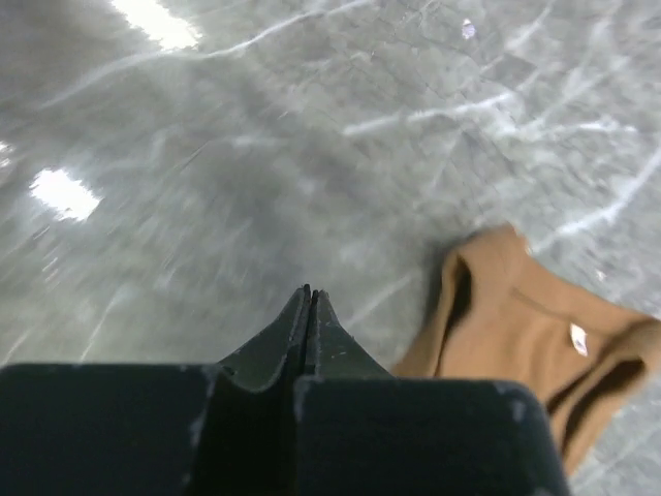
(1) The spot at (329, 255) closer than the spot at (174, 132)?
Solution: no
(2) The spot at (33, 259) closer than the spot at (617, 434)?
Solution: yes
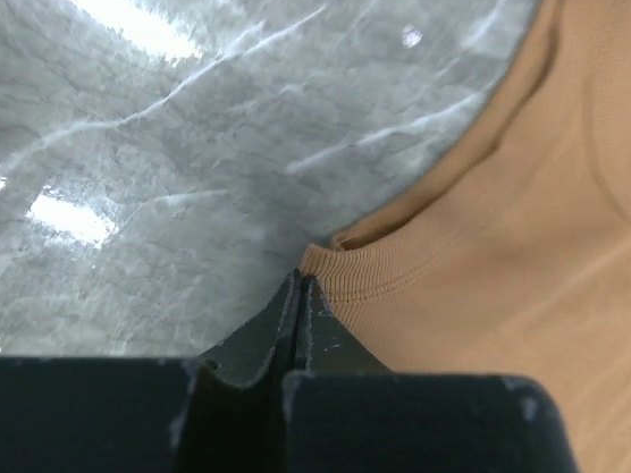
(3) The spot at (603, 228) closer than the spot at (28, 129)?
Solution: no
(4) The spot at (548, 322) closer than the spot at (114, 300)?
Solution: no
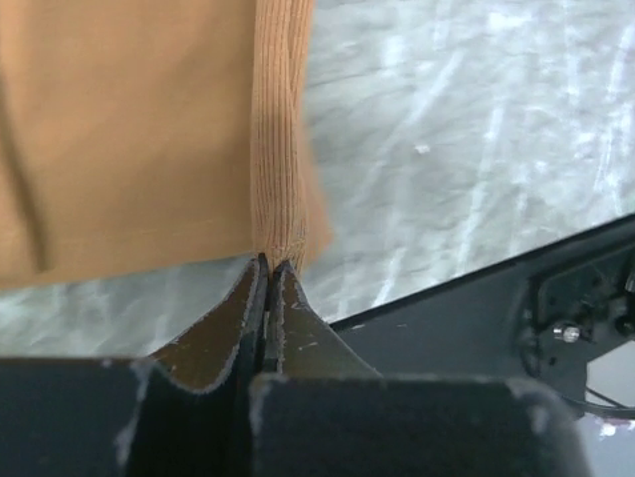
(5) The spot at (272, 432) closer than the spot at (76, 0)?
Solution: yes
(6) The spot at (132, 336) closer than the spot at (542, 140)?
Solution: yes
